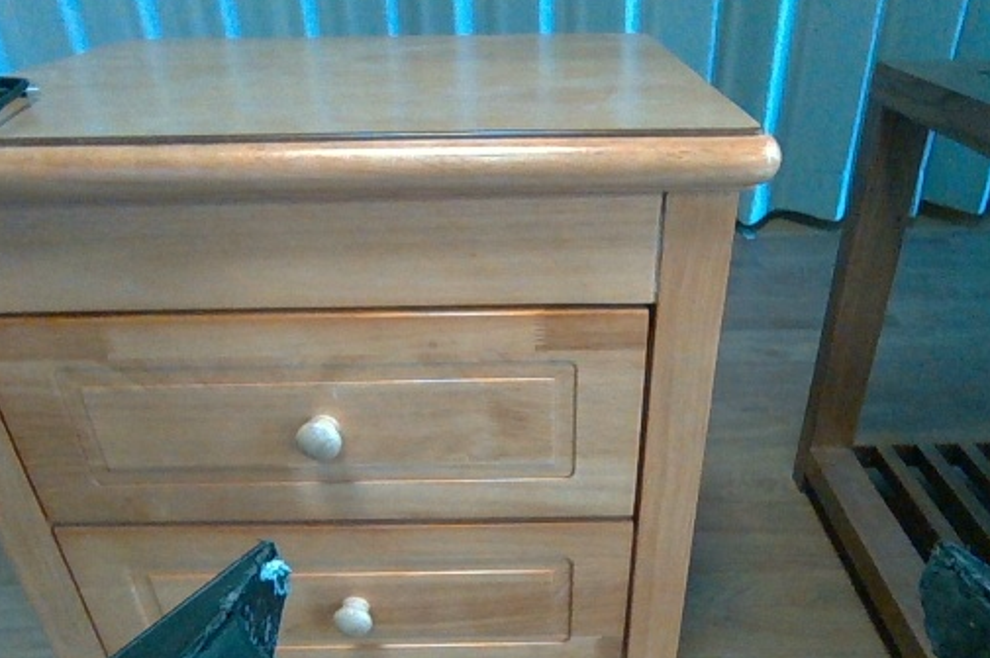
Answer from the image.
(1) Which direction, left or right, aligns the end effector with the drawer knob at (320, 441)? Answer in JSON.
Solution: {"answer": "left"}
